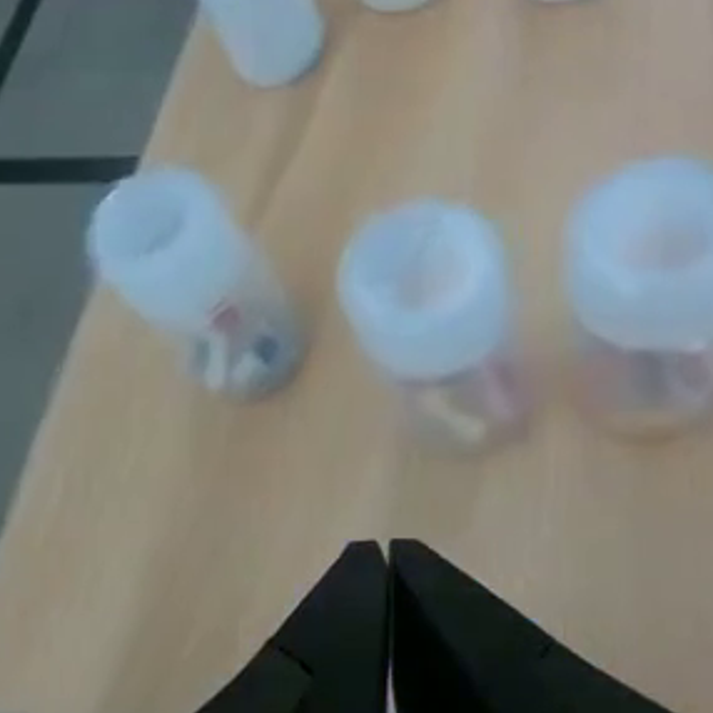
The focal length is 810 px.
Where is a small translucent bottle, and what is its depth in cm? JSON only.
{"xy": [425, 270], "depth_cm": 15.2}
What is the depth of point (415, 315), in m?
0.153
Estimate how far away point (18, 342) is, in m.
1.547
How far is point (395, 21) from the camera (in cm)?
25.1
